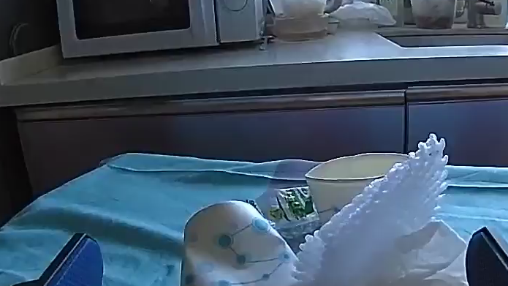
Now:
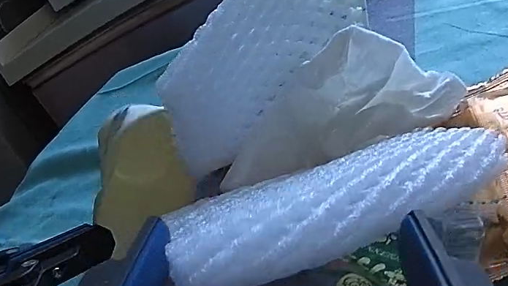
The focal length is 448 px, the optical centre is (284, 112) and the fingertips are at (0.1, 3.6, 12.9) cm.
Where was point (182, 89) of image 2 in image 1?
[311, 226]
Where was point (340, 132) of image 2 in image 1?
out of view
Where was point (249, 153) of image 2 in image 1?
out of view
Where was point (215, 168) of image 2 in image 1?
out of view
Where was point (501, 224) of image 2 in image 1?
out of view
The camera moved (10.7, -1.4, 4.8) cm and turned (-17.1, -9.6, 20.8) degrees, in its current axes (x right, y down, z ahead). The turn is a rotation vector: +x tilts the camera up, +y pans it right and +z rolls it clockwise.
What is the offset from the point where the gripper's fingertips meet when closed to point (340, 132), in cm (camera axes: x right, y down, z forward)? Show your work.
Same point in image 1: out of view, so can't triangulate
Depth by eye ≈ 18.4 cm
Right of the camera = (x − centre x) × depth / focal length = (340 − 284) × 18.4 / 448 = 2.3 cm
Down from the camera = (y − centre y) × depth / focal length = (132 − 112) × 18.4 / 448 = 0.8 cm
Offset = (right, down, depth) − fingertips = (2.3, 0.8, 18.4) − (0.1, 3.6, 12.9) = (2.2, -2.8, 5.5) cm
If I closed now, would that point be between the fingertips? no
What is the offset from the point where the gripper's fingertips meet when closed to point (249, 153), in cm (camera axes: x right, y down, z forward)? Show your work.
Same point in image 1: out of view, so can't triangulate
Depth by eye ≈ 17.9 cm
Right of the camera = (x − centre x) × depth / focal length = (249 − 284) × 17.9 / 448 = -1.4 cm
Down from the camera = (y − centre y) × depth / focal length = (153 − 112) × 17.9 / 448 = 1.6 cm
Offset = (right, down, depth) − fingertips = (-1.4, 1.6, 17.9) − (0.1, 3.6, 12.9) = (-1.5, -2.0, 5.0) cm
If I closed now, would that point be between the fingertips? no
